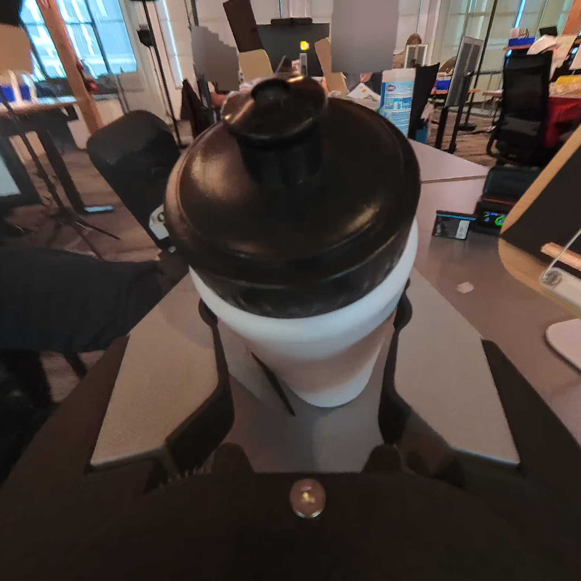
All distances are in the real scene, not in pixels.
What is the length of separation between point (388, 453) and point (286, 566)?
0.086 feet

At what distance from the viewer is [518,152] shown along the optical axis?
6.946 feet

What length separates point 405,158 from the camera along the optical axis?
0.081 m

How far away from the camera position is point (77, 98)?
4.177 m

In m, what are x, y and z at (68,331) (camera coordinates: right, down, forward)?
(-0.216, 0.040, 0.307)

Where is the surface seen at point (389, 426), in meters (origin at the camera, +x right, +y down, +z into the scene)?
(0.025, 0.034, 0.073)

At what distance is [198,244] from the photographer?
8.0cm

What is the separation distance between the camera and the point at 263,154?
0.240 ft

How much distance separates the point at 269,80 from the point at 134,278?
10.93 inches

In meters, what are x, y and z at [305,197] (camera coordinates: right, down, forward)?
(0.004, -0.024, 0.077)

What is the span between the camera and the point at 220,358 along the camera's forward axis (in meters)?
0.082

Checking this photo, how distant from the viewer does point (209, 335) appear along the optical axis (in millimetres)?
90

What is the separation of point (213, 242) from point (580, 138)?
0.310 metres

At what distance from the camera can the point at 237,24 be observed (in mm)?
1581

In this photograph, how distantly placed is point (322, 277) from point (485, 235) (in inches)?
19.49

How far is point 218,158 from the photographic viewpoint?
0.086 metres

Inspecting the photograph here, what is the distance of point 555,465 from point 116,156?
8.19 inches

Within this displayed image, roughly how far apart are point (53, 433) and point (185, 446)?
0.027 metres
